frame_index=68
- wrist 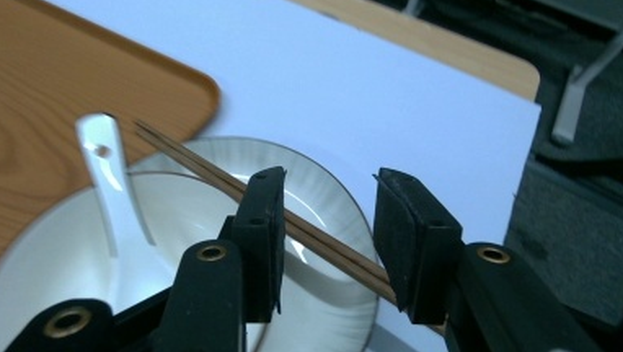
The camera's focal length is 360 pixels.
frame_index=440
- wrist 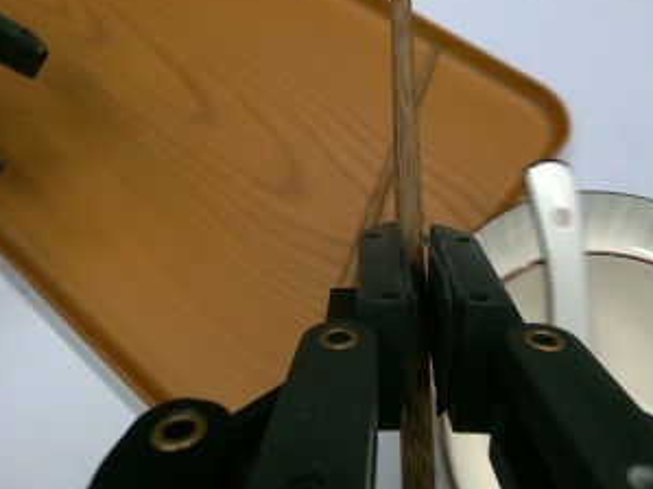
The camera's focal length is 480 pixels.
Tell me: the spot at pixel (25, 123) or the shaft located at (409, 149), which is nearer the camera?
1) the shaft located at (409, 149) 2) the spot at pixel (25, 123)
1) the shaft located at (409, 149)
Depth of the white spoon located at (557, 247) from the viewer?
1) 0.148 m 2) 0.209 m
1) 0.148 m
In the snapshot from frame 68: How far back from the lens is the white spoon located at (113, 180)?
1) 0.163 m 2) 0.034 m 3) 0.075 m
1) 0.163 m
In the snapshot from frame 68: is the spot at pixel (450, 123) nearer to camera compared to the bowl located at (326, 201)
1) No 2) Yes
1) No
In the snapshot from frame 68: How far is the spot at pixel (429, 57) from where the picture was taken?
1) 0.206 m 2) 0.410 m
2) 0.410 m
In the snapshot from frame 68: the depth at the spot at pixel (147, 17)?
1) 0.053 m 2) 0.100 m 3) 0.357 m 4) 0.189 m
3) 0.357 m
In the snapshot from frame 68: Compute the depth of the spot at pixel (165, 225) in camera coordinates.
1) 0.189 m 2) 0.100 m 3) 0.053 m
1) 0.189 m
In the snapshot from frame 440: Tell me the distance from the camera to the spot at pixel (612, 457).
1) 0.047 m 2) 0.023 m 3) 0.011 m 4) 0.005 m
1) 0.047 m
